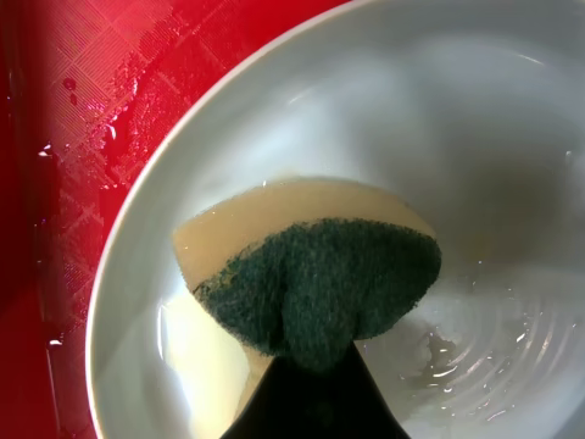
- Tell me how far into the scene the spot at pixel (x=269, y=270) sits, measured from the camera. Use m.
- 0.08 m
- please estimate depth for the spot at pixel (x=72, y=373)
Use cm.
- 11 cm
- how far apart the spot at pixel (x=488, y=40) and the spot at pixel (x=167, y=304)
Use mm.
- 107 mm
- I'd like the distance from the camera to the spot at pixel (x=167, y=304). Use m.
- 0.11 m
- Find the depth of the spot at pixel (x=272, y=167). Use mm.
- 100 mm
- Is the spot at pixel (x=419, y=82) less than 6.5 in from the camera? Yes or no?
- yes
